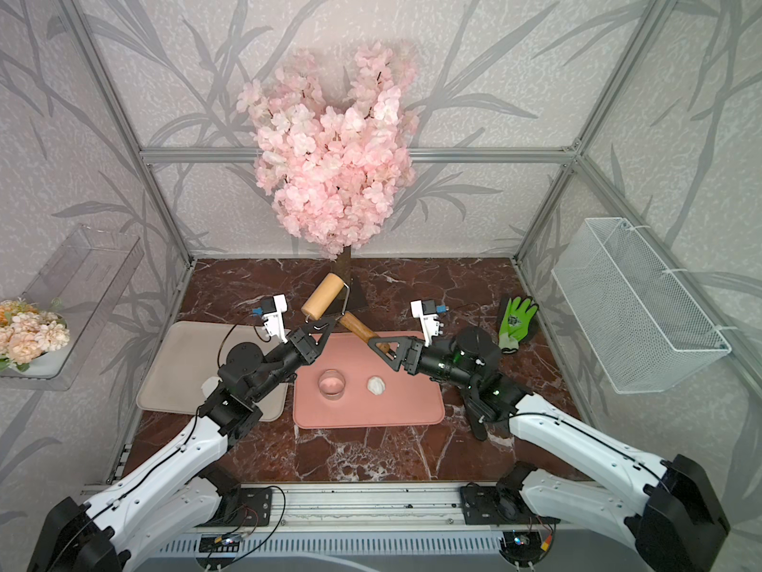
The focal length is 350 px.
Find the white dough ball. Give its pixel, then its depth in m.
(375, 385), 0.899 m
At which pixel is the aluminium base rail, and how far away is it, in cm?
(312, 527), 73.7 cm
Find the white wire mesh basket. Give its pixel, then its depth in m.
(647, 337), 0.625 m
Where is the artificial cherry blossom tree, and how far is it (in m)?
(333, 171), 0.644 m
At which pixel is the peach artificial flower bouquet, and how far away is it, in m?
(16, 333), 0.505 m
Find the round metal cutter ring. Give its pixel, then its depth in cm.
(331, 382), 93.7 cm
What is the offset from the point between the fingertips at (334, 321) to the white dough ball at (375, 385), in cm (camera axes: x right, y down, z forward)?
10.5, 18.5, 20.8
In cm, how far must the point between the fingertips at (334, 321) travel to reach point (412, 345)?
15.6
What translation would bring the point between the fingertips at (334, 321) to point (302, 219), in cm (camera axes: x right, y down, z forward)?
-6.4, -20.3, 0.9
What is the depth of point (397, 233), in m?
1.209
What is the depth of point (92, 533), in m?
0.430
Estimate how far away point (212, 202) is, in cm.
109.7
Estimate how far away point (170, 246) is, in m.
1.177
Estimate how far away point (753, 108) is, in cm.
57.9
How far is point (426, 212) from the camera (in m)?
1.139
